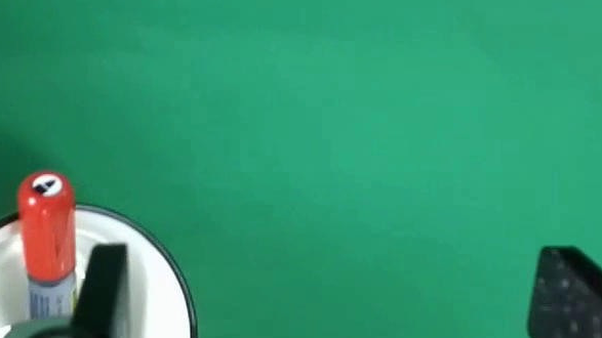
1. Measure how much further back pixel (377, 317) is relative to the marker located at (48, 226).
about 19 centimeters
2. Can you tell how far pixel (96, 124) is from the camera?
about 34 centimeters
3. Relative to the camera, is pixel (251, 107) nearer than the cup located at (163, 294)? Answer yes or no.
no
4. The cup located at (163, 294) from the marker located at (48, 226), distance?
about 6 centimeters
5. Relative to pixel (595, 294), how far back does pixel (336, 153) sit?
about 26 centimeters
6. How far is pixel (66, 112) from where the picture was taken?
about 33 centimeters
7. Range to pixel (32, 211)?
about 22 centimeters
8. distance from pixel (32, 211) to pixel (96, 124)?
about 12 centimeters
